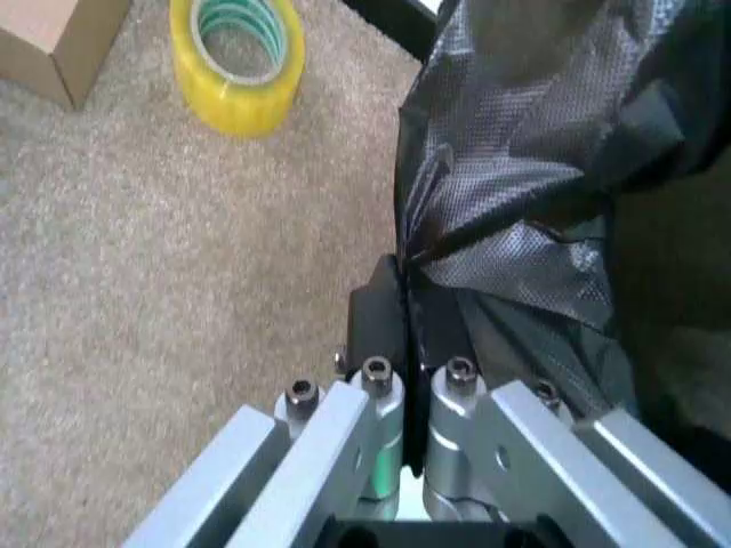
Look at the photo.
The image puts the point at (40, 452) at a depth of 25.8 centimetres.
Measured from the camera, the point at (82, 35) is 28.9 centimetres away.
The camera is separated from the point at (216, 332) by 32.0 centimetres.
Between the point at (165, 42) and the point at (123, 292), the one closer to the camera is the point at (123, 292).
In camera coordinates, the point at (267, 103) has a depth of 34.5 centimetres.
